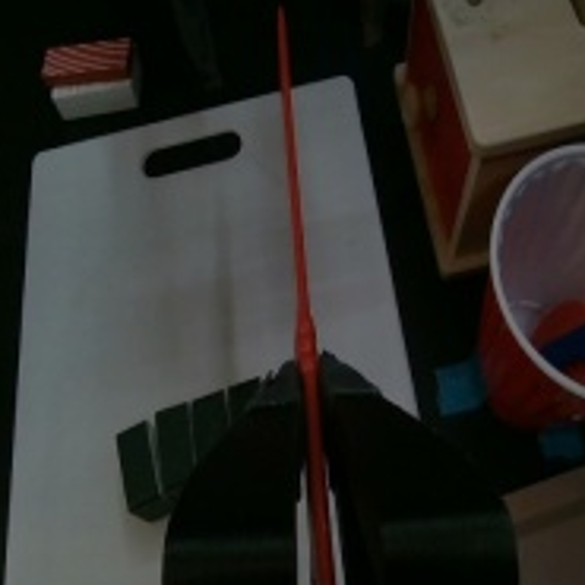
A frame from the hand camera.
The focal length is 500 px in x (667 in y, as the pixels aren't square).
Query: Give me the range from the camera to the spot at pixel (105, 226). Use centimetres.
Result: approximately 40.7 cm
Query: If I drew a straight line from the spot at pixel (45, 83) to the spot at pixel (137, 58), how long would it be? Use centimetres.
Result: approximately 8.1 cm
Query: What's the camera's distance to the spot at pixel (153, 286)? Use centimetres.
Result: approximately 38.0 cm
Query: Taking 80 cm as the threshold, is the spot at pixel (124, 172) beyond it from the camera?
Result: no
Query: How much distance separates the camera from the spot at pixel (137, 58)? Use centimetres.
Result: approximately 45.1 cm
